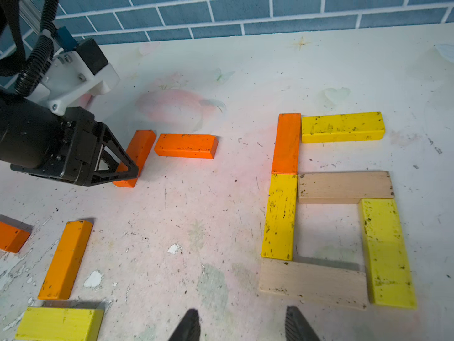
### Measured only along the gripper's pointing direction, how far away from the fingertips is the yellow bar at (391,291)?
About 0.060 m.

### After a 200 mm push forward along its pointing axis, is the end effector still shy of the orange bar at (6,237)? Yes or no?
No.

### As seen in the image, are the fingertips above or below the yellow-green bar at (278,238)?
Below.

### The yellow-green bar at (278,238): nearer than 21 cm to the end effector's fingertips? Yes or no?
Yes.

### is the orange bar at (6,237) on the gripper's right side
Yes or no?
No.

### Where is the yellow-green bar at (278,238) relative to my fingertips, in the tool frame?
0.040 m right, 0.042 m down, 0.108 m forward.

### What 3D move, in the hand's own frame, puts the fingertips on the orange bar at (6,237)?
0.317 m left, 0.090 m down, 0.170 m forward.

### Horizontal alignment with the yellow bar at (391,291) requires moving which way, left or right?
Right.

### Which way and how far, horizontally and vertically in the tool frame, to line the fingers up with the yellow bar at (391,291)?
0.125 m right, 0.054 m down.

